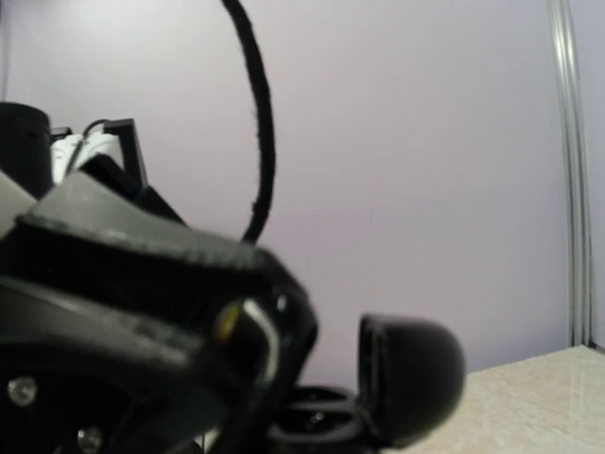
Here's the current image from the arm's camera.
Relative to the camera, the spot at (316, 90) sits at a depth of 76.0 cm.
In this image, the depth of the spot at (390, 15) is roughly 76.2 cm.
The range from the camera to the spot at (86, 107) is 71.5 cm.
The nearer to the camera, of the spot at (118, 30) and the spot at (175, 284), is the spot at (175, 284).
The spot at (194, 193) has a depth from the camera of 75.4 cm.
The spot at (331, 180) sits 78.1 cm from the camera.
